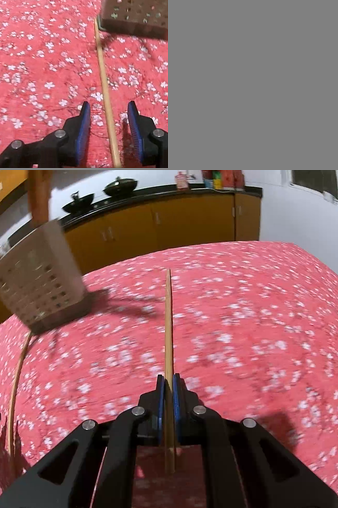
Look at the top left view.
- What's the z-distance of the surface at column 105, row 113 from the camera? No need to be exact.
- Around 15 cm
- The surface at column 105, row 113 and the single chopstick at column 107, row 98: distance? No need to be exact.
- Around 2 cm
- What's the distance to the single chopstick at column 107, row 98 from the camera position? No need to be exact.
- Around 16 cm
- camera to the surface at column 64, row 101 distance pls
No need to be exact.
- Around 16 cm
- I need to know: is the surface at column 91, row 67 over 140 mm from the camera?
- Yes
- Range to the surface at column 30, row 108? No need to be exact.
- Around 15 cm
